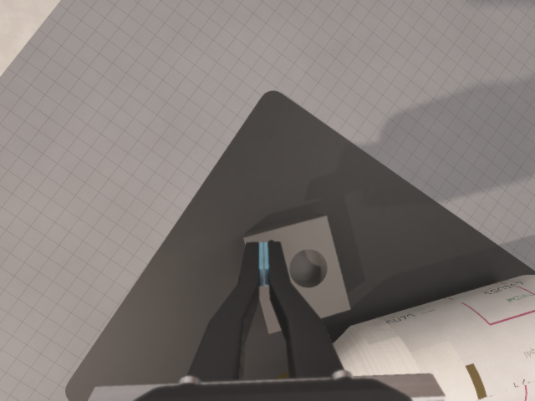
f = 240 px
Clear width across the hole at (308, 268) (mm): 24 millimeters
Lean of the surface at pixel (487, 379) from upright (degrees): 76 deg
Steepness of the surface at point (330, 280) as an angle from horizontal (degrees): 0 deg
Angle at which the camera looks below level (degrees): 86 deg
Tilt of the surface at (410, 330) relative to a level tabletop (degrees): 72 deg
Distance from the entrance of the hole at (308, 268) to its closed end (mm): 14 millimeters
